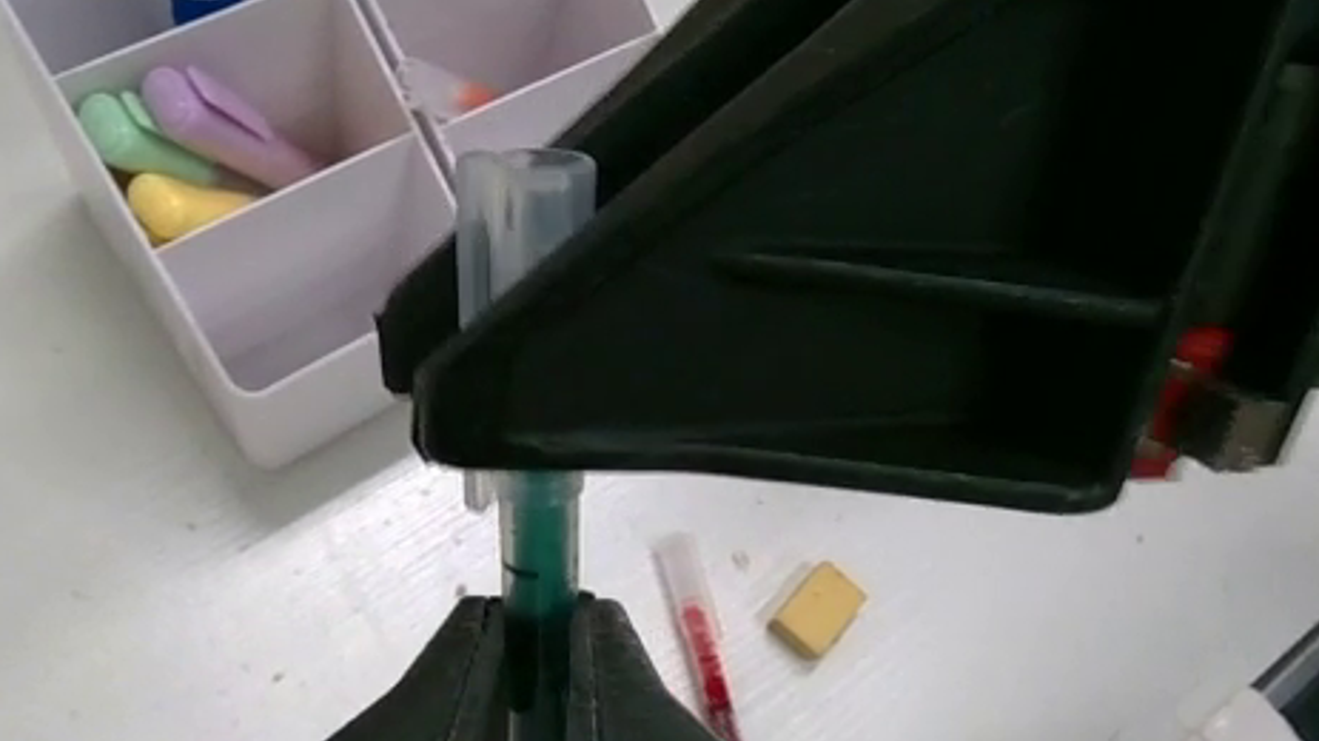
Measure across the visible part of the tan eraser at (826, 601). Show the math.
Actual span ≈ 3.4 cm
Opposite edges: (792, 644), (847, 575)
Span in the image = sqrt((847 - 792)^2 + (644 - 575)^2) = 88 px
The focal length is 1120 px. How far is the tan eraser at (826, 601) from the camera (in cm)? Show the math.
Distance from the camera = focal length * actual span / span in the image = 1120 * 3.4 / 88 = 43.3 cm
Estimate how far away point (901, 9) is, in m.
0.106
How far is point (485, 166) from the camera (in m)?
0.116
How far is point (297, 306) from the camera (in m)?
0.405
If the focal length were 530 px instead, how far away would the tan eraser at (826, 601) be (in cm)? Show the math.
Distance from the camera = focal length * actual span / span in the image = 530 * 3.4 / 88 = 20.5 cm
